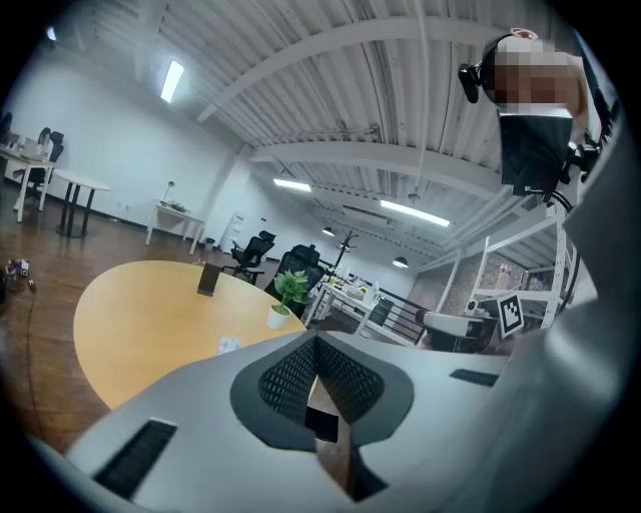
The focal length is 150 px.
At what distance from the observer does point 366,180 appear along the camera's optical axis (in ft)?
10.461

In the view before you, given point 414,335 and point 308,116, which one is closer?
point 308,116

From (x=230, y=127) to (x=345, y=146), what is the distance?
115.08 inches

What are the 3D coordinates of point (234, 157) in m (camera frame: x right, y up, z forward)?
(-2.174, 2.519, 3.359)

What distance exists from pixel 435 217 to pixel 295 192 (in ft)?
14.556

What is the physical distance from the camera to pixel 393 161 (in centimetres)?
178.9

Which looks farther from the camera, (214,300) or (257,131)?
(257,131)

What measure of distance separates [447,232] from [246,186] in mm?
5694

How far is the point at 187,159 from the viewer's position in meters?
2.467

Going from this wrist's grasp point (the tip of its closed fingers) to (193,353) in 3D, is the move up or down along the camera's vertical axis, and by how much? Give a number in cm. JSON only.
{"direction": "down", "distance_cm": 25.4}

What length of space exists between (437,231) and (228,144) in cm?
574.7

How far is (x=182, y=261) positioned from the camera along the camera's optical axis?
219.2 cm

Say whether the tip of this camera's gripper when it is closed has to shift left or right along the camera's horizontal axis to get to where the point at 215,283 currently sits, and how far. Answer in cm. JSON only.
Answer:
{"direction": "left", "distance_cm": 52.3}

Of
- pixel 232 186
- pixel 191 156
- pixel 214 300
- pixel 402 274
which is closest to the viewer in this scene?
pixel 214 300

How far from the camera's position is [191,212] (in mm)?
2916

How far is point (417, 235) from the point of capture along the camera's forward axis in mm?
4354

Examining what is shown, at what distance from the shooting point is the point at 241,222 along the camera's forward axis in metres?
4.119

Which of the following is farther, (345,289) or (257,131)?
(257,131)

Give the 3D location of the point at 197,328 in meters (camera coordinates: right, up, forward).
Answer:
(-0.430, -0.277, 0.430)

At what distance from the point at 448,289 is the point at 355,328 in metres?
2.402

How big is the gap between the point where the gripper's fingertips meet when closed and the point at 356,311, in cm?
425.2

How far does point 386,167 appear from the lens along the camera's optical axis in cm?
194.4

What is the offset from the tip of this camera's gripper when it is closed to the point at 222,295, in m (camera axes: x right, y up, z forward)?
(-0.520, -0.183, 0.624)

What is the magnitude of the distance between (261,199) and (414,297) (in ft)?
20.954

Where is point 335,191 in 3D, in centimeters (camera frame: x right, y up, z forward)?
(56.8, 184.7, 442.1)

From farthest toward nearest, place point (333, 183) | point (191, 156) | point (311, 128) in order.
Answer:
point (333, 183), point (191, 156), point (311, 128)

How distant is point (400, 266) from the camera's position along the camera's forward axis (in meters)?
4.908
